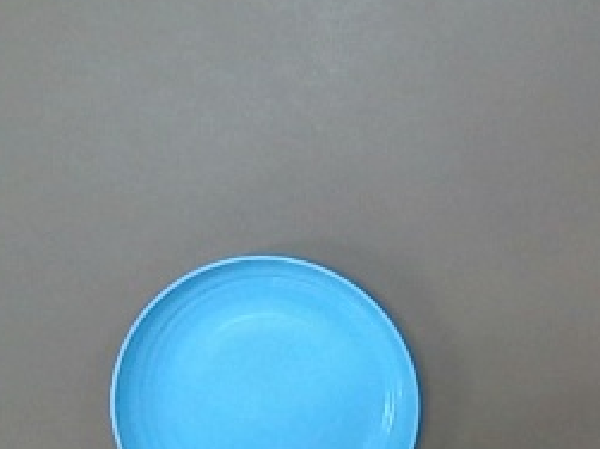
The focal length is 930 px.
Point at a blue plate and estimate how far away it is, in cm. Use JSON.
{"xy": [266, 404], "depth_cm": 61.3}
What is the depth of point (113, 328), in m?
0.607
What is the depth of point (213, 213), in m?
0.595
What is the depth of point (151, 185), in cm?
59.0
